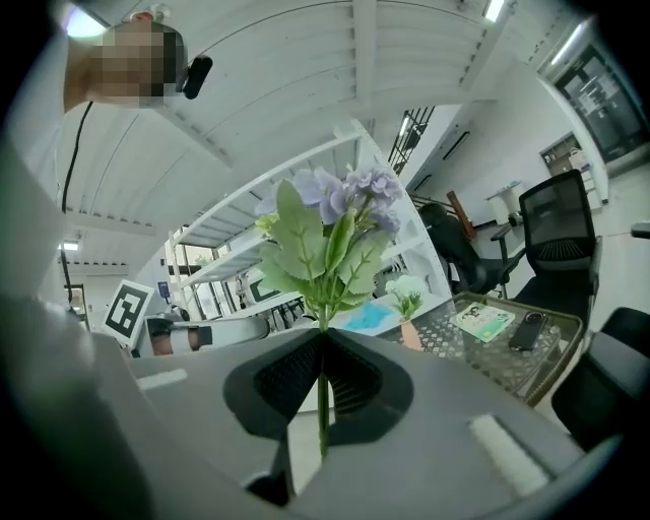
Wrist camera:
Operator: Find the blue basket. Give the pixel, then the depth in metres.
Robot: I'd need a view that shows the blue basket, and this one doesn't.
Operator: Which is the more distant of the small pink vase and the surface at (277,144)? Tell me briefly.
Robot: That would be the surface at (277,144).
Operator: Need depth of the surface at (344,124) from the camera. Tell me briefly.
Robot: Approximately 1.48 metres.
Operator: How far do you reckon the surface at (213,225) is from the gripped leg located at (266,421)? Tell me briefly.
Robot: The camera can't see the gripped leg from here.
